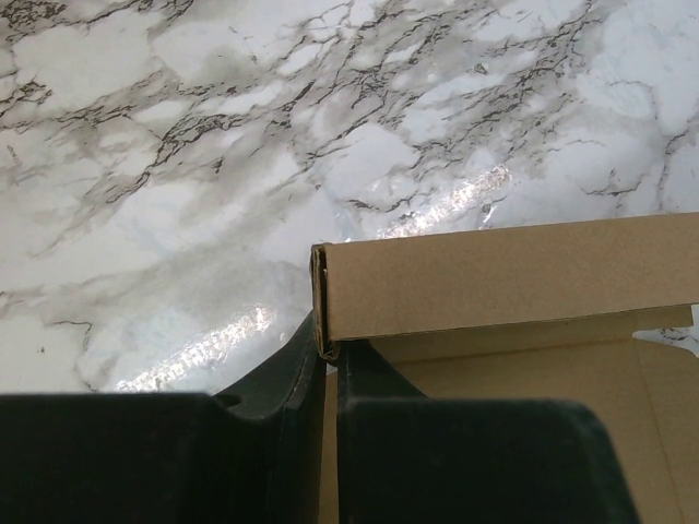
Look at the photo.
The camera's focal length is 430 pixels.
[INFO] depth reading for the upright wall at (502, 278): 9.8 cm
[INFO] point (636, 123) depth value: 20.9 cm
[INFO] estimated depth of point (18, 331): 16.7 cm
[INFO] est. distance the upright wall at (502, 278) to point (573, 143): 14.2 cm
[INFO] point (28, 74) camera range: 18.4 cm
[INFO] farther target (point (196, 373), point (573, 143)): Point (573, 143)
